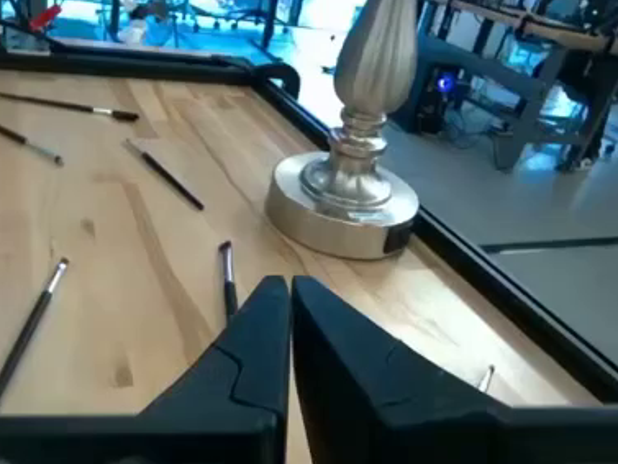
> Please report the distance between the lens and the surface at (605, 289).
about 231.0 cm
> Depth estimate for the surface at (7, 23), please.
about 61.1 cm
> what depth is the surface at (292, 448) at
about 26.3 cm
> What's the 3D distance the surface at (104, 258) to the surface at (100, 125)?
about 23.9 cm
> Okay, how far behind the surface at (525, 166) does the surface at (318, 2) sit?
about 138.4 cm
> what is distance of the surface at (104, 258) to the camera
about 34.9 cm
> Tell me if the surface at (100, 125) is beyond 37 cm from the camera. (Y/N)
Y
